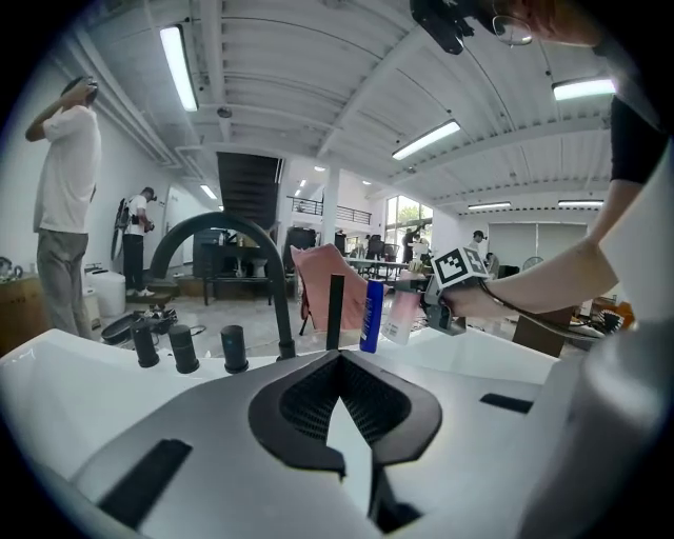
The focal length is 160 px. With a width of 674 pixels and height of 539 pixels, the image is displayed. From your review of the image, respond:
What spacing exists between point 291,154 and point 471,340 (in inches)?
137.50

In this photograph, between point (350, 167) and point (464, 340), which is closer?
point (464, 340)

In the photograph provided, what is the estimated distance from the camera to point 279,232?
9.335 feet

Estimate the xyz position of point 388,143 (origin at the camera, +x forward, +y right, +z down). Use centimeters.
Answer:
(235.5, 88.4, -230.9)

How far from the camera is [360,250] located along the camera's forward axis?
3587mm

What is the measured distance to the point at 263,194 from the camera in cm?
339.7

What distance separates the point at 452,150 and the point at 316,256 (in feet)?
10.531

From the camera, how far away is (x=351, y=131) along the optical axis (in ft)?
7.073

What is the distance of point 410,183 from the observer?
373.2cm

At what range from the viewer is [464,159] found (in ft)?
7.283

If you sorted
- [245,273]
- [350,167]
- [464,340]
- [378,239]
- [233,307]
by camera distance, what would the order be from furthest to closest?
[378,239] → [350,167] → [245,273] → [233,307] → [464,340]

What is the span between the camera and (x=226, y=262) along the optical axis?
2.481 meters

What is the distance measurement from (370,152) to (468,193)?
303.0cm

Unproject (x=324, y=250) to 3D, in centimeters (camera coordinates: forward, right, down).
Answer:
(92.7, -8.5, -12.3)

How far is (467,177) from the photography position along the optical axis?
277.1 centimetres

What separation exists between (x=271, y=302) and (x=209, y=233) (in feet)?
5.361

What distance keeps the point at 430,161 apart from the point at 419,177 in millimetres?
828

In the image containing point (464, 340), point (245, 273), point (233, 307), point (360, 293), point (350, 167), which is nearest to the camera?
point (464, 340)

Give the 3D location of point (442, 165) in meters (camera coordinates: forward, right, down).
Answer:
(2.354, 1.953, -1.985)

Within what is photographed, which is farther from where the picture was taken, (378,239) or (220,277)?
(378,239)

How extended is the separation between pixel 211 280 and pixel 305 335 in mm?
1719

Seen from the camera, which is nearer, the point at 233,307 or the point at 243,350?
the point at 243,350

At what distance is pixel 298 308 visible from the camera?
2.334m
